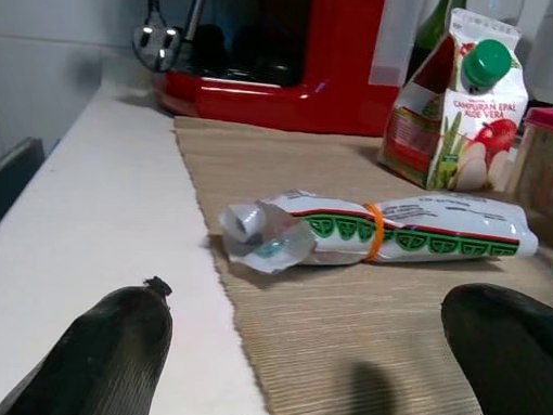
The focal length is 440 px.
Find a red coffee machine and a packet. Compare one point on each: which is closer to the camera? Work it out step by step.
Red coffee machine: at (318, 67), depth ≈ 42.1 cm
Packet: at (293, 228), depth ≈ 16.4 cm
Depths: 16.4 < 42.1
Answer: packet
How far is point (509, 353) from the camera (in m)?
0.08
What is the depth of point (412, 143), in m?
0.33
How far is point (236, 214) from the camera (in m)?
0.18
